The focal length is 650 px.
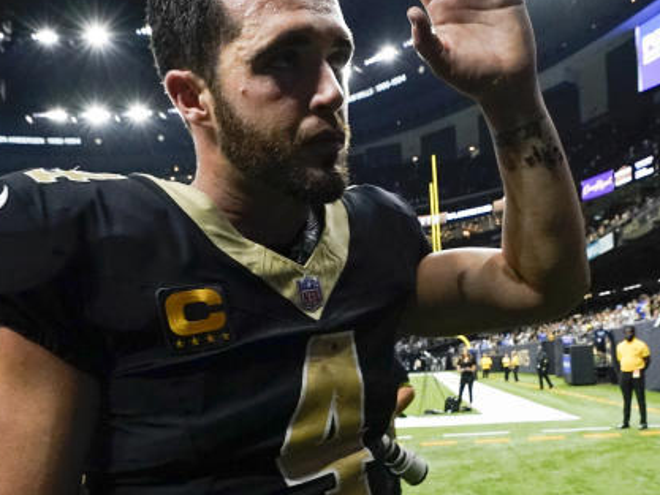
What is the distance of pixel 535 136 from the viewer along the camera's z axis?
4.42 ft

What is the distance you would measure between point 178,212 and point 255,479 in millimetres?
488

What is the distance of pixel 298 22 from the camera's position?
1.17m

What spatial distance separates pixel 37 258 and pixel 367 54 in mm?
40936

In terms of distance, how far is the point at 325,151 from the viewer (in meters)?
1.17

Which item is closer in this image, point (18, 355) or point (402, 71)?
point (18, 355)

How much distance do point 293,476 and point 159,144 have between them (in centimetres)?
6463

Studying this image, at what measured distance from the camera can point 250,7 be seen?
1185 mm

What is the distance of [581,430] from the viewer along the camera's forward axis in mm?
12581

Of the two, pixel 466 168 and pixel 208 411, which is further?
pixel 466 168

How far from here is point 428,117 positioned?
55.3 meters

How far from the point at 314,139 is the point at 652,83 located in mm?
33374

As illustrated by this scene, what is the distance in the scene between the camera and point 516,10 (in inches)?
53.5

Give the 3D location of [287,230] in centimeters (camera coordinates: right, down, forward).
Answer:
(-9, -3, 132)

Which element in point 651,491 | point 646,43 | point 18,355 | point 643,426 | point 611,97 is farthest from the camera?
point 611,97

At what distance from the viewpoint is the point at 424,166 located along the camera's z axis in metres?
55.8

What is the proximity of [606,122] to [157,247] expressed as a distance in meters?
44.2

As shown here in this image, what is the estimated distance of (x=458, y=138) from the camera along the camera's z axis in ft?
181

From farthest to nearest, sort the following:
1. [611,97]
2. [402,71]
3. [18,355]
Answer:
[402,71] → [611,97] → [18,355]

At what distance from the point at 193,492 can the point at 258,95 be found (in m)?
0.68

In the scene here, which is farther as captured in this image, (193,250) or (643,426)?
(643,426)

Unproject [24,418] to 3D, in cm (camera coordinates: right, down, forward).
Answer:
(-46, 26, 97)

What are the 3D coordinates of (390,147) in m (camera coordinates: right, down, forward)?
(5.40, -8.87, 58.55)
